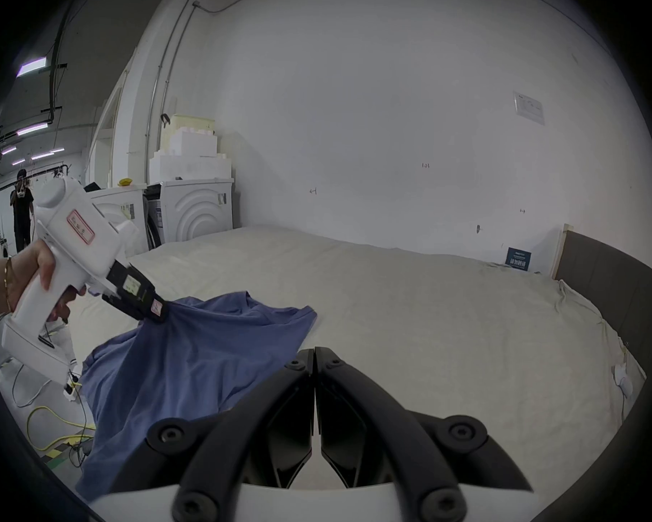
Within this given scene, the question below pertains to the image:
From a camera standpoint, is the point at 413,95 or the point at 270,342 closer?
the point at 270,342

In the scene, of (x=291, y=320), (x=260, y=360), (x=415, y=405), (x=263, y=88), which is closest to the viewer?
(x=415, y=405)

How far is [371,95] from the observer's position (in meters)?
0.89

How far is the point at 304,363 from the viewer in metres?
0.09

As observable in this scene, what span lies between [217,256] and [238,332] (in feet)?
1.58

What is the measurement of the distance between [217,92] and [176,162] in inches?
39.47

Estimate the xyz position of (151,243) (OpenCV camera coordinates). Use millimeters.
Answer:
(-950, -97, 846)

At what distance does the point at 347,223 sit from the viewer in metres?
1.18

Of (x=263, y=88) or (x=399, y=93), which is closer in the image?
(x=399, y=93)

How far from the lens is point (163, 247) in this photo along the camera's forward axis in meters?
0.76

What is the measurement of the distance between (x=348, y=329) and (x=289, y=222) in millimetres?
1054

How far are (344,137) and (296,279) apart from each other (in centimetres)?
89.5

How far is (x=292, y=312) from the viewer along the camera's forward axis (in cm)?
42.3

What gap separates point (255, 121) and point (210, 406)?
1.60 metres

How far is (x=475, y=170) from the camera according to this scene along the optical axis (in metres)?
0.82

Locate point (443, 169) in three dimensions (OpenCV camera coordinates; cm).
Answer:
(61.7, -47.5, 89.0)

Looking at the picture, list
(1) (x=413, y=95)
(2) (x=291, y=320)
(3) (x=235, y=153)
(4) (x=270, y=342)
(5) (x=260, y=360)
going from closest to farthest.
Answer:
(5) (x=260, y=360)
(4) (x=270, y=342)
(2) (x=291, y=320)
(1) (x=413, y=95)
(3) (x=235, y=153)

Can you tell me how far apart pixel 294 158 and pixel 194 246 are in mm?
803

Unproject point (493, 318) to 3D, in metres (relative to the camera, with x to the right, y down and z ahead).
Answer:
(0.452, 0.153, 0.420)

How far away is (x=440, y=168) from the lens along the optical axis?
0.90 m

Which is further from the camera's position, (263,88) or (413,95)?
(263,88)

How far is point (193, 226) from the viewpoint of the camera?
105.3cm

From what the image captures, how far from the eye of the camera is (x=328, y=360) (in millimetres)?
89
